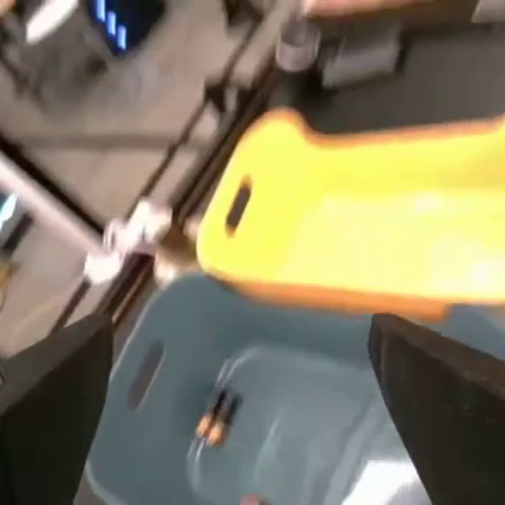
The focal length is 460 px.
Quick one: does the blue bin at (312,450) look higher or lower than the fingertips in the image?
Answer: lower
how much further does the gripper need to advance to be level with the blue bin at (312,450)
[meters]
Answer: 0.205
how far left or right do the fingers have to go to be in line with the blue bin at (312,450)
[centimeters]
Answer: right: 8.4
